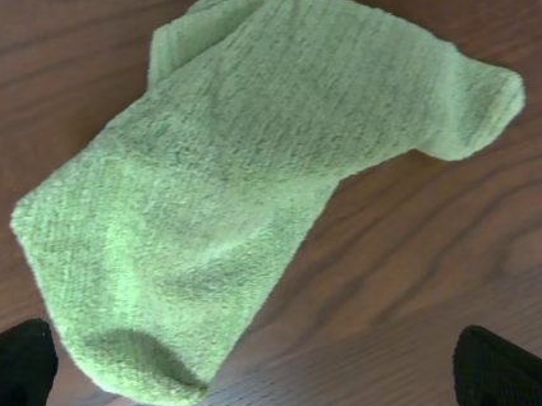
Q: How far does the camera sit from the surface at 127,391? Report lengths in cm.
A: Approximately 20.8 cm.
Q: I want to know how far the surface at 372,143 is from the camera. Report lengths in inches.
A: Looks like 7.3 in.
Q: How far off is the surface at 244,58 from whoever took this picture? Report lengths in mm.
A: I'd say 193 mm.
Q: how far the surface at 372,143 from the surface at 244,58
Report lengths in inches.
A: Around 2.8 in, point to point.
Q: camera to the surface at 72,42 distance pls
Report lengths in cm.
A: 24.7 cm from the camera.
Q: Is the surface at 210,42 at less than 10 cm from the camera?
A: No
